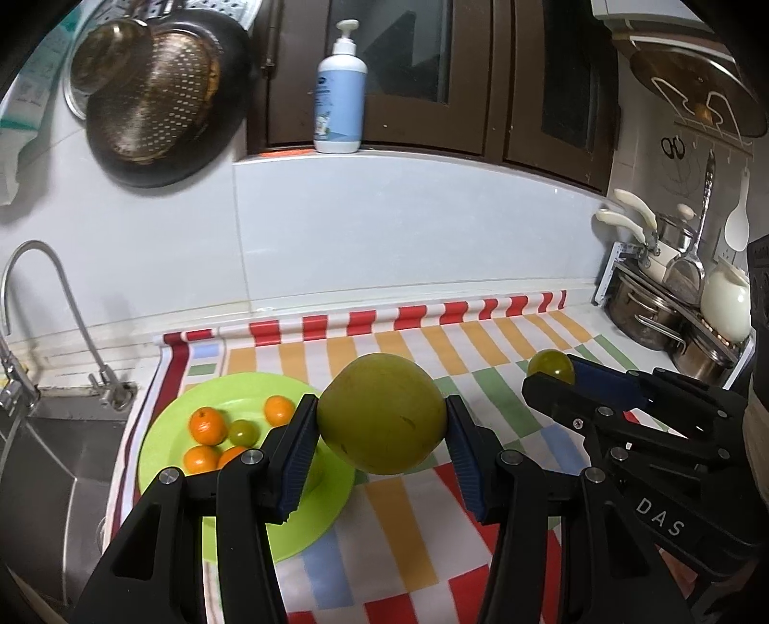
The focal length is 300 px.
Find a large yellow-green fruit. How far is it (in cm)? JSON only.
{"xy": [382, 413], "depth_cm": 9.4}
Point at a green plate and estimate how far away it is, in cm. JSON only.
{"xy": [308, 509], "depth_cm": 20.3}
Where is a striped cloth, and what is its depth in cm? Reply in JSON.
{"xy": [481, 345], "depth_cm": 42.7}
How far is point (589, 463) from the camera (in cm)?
24.9
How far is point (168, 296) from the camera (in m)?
0.33
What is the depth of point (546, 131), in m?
0.40
